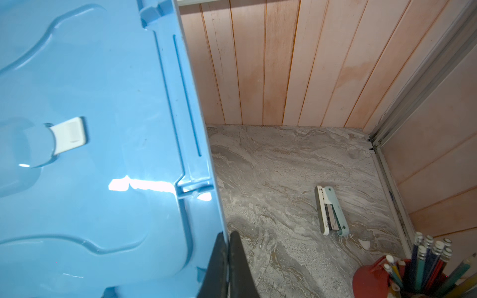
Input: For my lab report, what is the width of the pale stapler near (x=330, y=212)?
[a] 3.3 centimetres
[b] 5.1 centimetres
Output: b
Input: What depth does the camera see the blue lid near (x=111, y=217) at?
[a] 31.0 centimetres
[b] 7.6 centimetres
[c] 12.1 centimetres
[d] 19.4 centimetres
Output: c
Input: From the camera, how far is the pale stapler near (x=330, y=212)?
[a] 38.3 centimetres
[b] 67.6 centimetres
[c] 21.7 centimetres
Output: a
